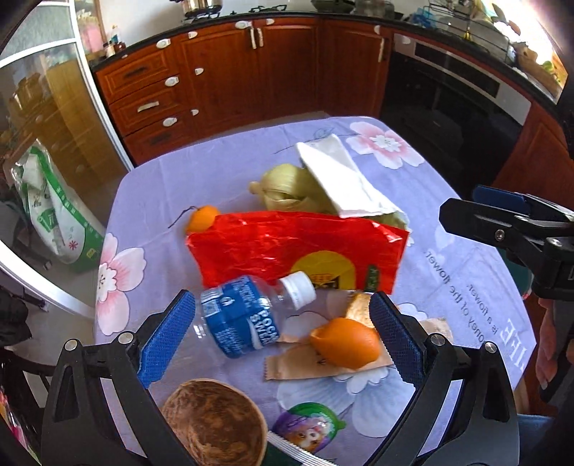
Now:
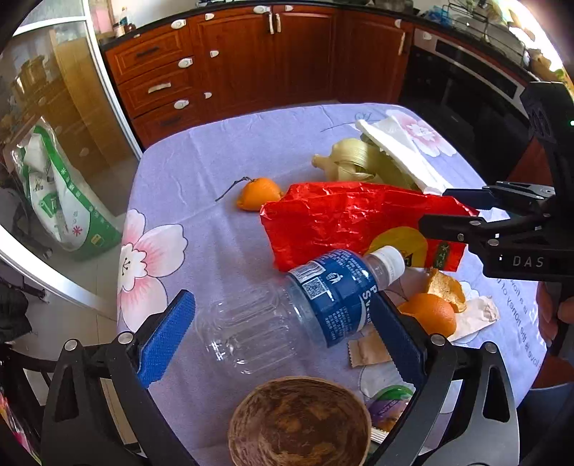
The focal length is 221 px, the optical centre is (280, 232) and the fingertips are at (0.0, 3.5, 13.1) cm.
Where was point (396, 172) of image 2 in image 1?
[324, 195]
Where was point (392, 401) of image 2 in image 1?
[302, 417]
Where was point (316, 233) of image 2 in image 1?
[234, 258]
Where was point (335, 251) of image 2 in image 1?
[241, 276]
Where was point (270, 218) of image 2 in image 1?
[195, 246]
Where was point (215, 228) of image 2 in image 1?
[168, 251]
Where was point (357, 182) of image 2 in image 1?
[274, 211]
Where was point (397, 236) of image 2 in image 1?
[318, 260]
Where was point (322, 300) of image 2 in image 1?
[214, 319]
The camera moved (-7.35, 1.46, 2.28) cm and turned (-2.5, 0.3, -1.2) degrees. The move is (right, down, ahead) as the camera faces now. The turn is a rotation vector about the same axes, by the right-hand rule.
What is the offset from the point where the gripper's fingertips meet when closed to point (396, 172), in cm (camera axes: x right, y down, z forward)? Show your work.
Same point in image 1: (324, 195)
Lens distortion: too large to triangulate
Depth by eye ≈ 19.3 cm
Right of the camera ≈ 11.6 cm
Down from the camera ≈ -6.0 cm
From the fingertips = (right, down, depth) − fingertips = (11.6, -6.0, 19.3) − (0.0, 3.5, 13.1) = (11.6, -9.5, 6.2) cm
Between the fingers? no
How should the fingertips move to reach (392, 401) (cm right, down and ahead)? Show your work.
Same point in image 1: (302, 417)
Lens distortion: too large to triangulate
Depth by eye ≈ 11.8 cm
Right of the camera ≈ 8.8 cm
Down from the camera ≈ 13.3 cm
From the fingertips = (right, down, depth) − fingertips = (8.8, 13.3, 11.8) − (0.0, 3.5, 13.1) = (8.8, 9.8, -1.3) cm
Between the fingers? no
